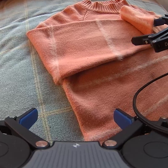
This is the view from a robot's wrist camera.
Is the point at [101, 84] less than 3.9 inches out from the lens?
nope
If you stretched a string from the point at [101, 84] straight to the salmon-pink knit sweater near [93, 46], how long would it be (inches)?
Around 3.3 inches.
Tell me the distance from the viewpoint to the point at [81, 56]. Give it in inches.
It's about 8.5 inches away.
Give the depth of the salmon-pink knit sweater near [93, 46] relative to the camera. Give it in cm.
Depth: 23.1 centimetres.
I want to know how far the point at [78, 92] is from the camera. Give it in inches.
7.5 inches from the camera.
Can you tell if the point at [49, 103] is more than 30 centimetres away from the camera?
nope
